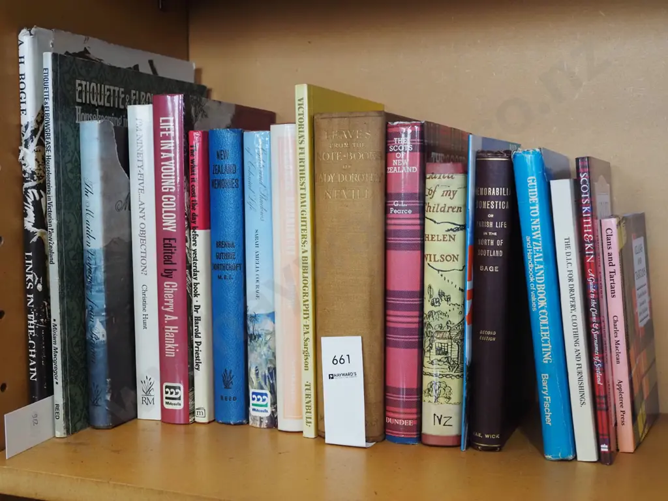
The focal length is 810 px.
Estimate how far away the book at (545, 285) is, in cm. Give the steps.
Edge pixels: (539, 148), (573, 458)
Real size ~ 23.1 cm
Size in the image = sqrt((573 - 539)**2 + (458 - 148)**2) = 312 px
Distance = focal length * real size / size in the image = 810 * 23.1 / 312 = 60.0 cm
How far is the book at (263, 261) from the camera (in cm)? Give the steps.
Edge pixels: (257, 131), (263, 428)
Real size ~ 24.3 cm
Size in the image = sqrt((263 - 257)**2 + (428 - 131)**2) = 297 px
Distance = focal length * real size / size in the image = 810 * 24.3 / 297 = 66.3 cm
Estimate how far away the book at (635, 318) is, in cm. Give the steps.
Edge pixels: (631, 213), (646, 434)
Real size ~ 15.9 cm
Size in the image = sqrt((646 - 631)**2 + (434 - 213)**2) = 222 px
Distance = focal length * real size / size in the image = 810 * 15.9 / 222 = 58.0 cm
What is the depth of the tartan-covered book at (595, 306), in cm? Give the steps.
Edge pixels: (595, 157), (599, 460)
Real size ~ 21.9 cm
Size in the image = sqrt((599 - 595)**2 + (460 - 157)**2) = 303 px
Distance = focal length * real size / size in the image = 810 * 21.9 / 303 = 58.5 cm
